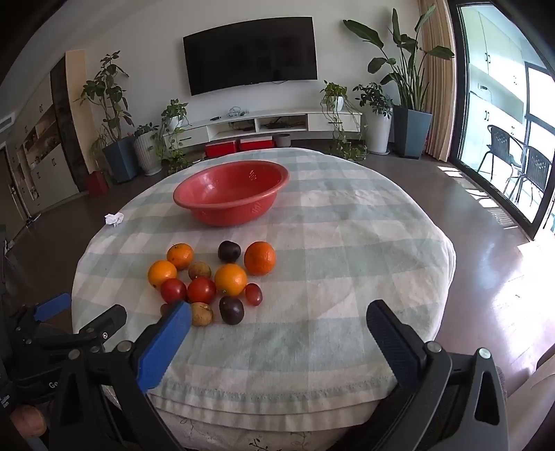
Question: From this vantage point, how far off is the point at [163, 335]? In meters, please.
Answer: 0.072m

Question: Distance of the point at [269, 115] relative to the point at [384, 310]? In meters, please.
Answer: 2.119m

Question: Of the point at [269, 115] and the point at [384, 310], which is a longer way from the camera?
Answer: The point at [269, 115]

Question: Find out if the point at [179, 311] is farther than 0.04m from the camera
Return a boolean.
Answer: True

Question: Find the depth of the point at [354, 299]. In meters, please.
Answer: 0.216m

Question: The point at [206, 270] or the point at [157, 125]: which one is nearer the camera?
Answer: The point at [206, 270]

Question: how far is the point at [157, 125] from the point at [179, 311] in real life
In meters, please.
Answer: 2.731m

